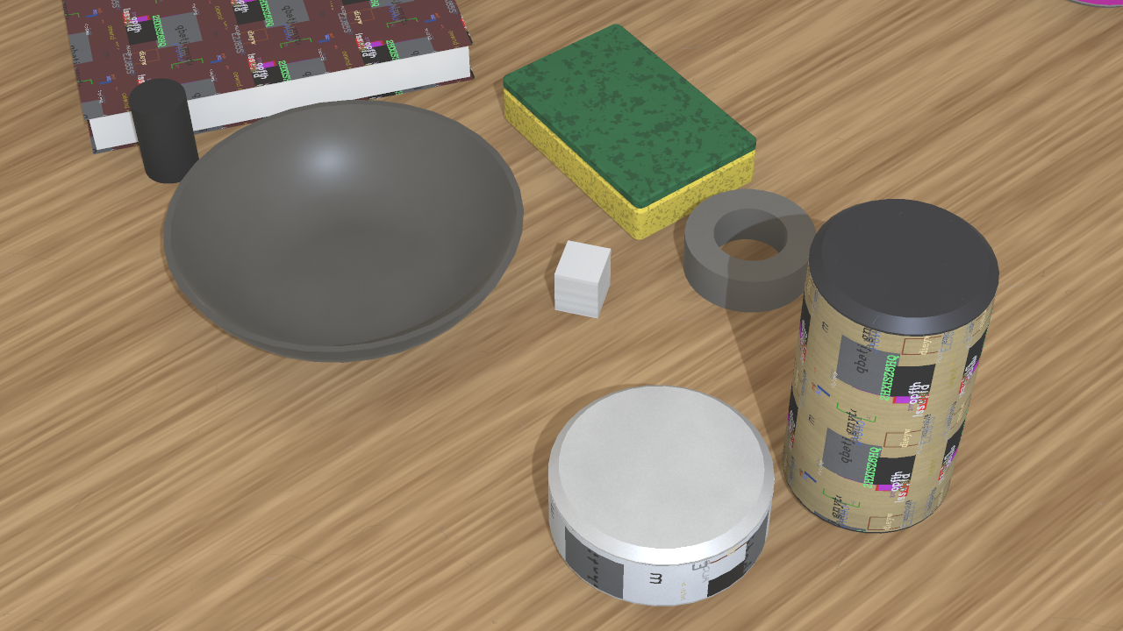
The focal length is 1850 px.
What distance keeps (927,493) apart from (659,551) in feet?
0.359

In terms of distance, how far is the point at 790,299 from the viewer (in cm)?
79.3

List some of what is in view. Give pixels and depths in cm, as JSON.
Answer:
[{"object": "can", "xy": [886, 362], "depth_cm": 63.6}, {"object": "sponge", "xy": [628, 130], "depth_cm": 83.2}]

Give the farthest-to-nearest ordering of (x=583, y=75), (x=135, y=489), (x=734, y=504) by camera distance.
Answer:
1. (x=583, y=75)
2. (x=135, y=489)
3. (x=734, y=504)

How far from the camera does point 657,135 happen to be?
829 millimetres

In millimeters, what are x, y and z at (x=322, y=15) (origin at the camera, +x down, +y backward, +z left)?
(-145, -896, 116)

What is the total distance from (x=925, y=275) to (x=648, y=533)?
0.136m

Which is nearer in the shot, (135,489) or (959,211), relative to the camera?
(135,489)

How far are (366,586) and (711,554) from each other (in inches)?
5.21

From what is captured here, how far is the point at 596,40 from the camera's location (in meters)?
0.875

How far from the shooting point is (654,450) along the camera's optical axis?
0.697 m

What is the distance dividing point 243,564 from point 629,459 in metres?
0.153

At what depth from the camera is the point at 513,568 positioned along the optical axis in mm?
703

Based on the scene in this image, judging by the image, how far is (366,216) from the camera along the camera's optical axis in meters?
0.827

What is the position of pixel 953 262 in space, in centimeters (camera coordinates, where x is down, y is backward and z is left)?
(-1.8, -64.1, -13.6)

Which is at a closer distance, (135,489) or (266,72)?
(135,489)

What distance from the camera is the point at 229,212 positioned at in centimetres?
80.8

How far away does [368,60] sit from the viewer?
2.863 feet
